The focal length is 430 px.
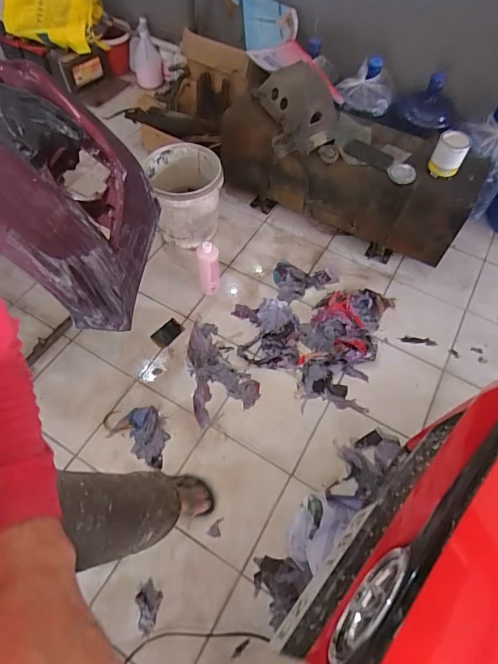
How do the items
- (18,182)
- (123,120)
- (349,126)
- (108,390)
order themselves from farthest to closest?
1. (123,120)
2. (349,126)
3. (108,390)
4. (18,182)

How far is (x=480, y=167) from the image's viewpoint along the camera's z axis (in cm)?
153.5

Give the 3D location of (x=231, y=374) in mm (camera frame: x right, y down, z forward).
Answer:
(-61, 141, 1460)

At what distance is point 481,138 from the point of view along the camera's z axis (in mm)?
1580

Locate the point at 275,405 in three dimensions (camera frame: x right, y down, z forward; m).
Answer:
(0.084, 0.238, 1.415)

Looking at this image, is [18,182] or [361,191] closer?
[18,182]

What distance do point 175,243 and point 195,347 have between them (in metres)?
0.477

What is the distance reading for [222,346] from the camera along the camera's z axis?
1514mm

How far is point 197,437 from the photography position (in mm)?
1355

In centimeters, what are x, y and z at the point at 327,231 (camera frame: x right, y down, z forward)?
(32.7, -42.3, 176.7)

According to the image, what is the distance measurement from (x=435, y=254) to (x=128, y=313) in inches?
46.24

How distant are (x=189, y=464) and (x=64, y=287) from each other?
2.113 feet

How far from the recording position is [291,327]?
1.544 m

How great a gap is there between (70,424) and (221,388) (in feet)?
1.590

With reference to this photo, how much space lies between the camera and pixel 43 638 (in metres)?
0.252

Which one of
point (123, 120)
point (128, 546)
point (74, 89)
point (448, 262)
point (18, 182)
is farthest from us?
point (74, 89)

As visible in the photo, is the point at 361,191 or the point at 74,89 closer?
the point at 361,191

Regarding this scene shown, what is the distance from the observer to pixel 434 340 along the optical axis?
1.563 metres

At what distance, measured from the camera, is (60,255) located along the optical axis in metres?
0.999

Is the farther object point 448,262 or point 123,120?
point 123,120

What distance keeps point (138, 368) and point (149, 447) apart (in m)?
0.270

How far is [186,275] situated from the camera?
1627 mm

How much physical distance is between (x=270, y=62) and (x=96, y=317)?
4.227ft
